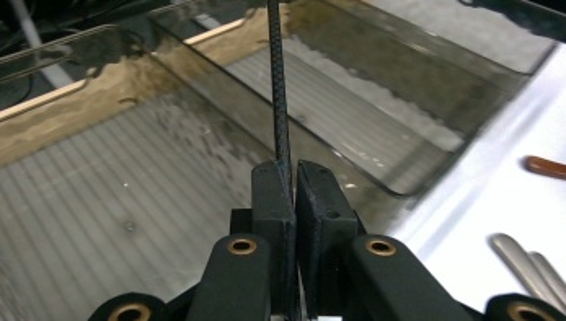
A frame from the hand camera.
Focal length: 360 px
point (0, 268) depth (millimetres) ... 202
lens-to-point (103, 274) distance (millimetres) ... 220
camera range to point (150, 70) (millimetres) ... 278
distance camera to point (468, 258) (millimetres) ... 266
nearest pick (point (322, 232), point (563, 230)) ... point (322, 232)
